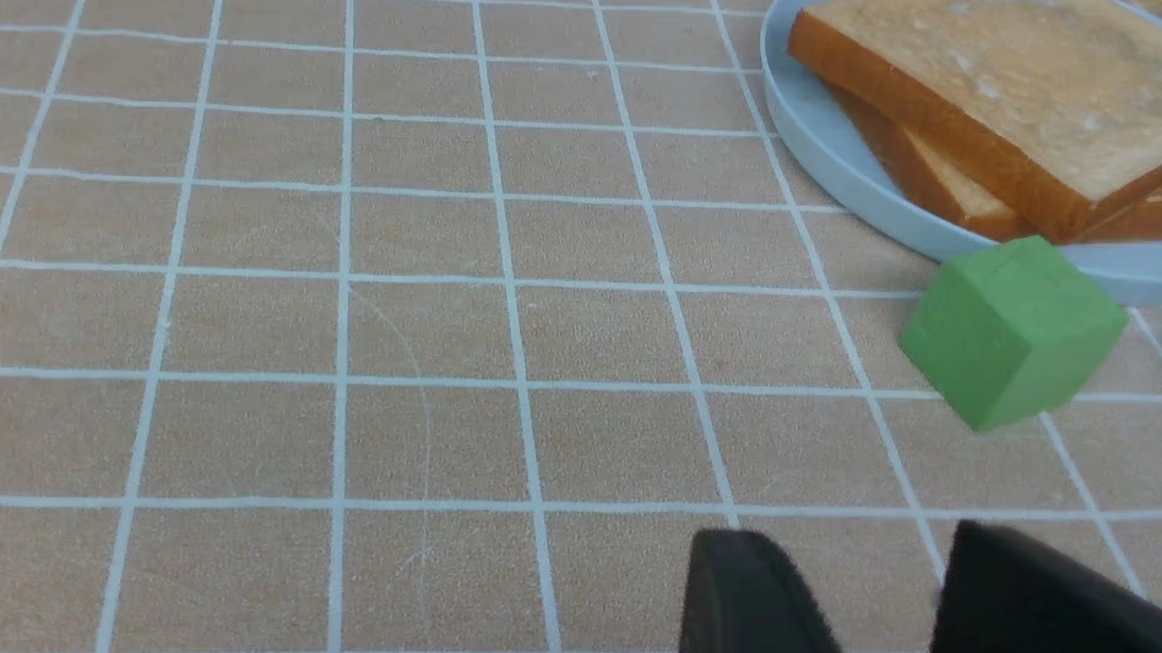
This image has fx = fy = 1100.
To get the green cube at pixel (1013,331) over to the light blue plate at pixel (805,130), would it have to go right or left in the image? Left.
With fingers that open to 10 cm, is the green cube at pixel (1013,331) too wide for the gripper to close around it? Write 1 for yes and 0 for no. 0
With the green cube at pixel (1013,331) as the fixed target, is the light blue plate at pixel (805,130) moved down or up in the image? Down.
